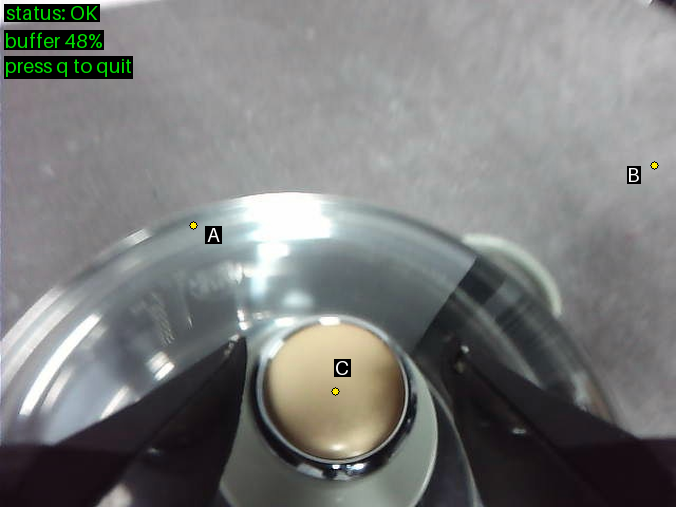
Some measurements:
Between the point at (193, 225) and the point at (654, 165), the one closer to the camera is the point at (193, 225).
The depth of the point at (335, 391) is 12.8 centimetres.
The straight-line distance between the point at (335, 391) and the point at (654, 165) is 52.5 centimetres.
